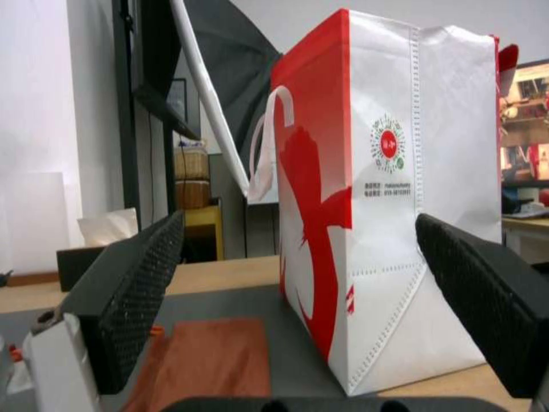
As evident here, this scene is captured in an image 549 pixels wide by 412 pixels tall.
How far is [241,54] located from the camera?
108.9 centimetres

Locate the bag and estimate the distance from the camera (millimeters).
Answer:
[389, 199], 278 millimeters

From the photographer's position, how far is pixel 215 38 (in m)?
1.038

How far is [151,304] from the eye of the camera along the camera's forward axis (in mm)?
91

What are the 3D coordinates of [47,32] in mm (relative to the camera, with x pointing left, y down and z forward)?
(660, -375, 798)

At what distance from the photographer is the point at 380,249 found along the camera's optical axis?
276 millimetres

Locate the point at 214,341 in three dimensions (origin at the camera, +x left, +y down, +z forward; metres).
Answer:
(0.080, 0.131, 0.360)

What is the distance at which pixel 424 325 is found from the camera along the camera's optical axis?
28.8 centimetres

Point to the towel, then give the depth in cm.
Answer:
[211,361], 31.6 cm

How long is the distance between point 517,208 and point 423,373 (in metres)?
1.266

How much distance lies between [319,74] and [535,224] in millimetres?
1170

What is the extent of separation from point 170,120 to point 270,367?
106.7 centimetres

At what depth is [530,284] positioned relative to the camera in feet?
0.256

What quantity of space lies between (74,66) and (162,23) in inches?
12.77

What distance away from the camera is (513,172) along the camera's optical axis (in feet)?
3.512

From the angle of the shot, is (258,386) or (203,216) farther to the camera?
(203,216)

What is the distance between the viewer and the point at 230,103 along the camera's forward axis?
1019 mm

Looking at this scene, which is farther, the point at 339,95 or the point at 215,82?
the point at 215,82

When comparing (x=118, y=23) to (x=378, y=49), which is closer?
(x=378, y=49)
